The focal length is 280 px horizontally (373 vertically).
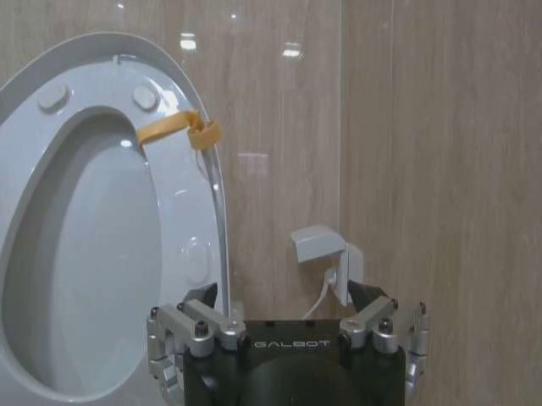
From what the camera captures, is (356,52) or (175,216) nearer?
(175,216)

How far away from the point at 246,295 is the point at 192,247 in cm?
35.9

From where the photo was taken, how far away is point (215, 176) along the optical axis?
1.284 ft

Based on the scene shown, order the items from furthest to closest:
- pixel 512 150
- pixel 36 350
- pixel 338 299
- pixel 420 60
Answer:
pixel 338 299, pixel 420 60, pixel 36 350, pixel 512 150

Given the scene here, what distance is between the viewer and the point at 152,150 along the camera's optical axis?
0.392 m

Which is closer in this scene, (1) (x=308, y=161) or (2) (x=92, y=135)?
(2) (x=92, y=135)

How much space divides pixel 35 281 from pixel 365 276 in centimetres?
61.6

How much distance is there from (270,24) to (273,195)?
342 mm

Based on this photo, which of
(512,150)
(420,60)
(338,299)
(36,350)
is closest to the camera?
(512,150)

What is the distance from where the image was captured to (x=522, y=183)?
0.965ft

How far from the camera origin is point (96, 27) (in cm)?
64.9

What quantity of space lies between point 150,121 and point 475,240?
46.5 centimetres

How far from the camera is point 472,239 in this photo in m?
0.357

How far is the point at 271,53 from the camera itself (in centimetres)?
72.3

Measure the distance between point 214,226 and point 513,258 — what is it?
0.357 m

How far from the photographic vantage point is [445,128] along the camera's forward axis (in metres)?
0.406

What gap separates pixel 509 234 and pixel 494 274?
4.1 centimetres

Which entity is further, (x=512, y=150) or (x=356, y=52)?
(x=356, y=52)

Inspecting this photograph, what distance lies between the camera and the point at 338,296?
2.119 feet

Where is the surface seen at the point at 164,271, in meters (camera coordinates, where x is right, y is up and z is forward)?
(-0.144, -0.065, 0.356)

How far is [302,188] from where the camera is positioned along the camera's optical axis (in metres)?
0.722

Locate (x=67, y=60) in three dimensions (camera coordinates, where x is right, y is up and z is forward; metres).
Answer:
(-0.334, 0.175, 0.435)

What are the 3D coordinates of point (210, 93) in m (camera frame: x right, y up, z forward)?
(-0.164, 0.216, 0.697)
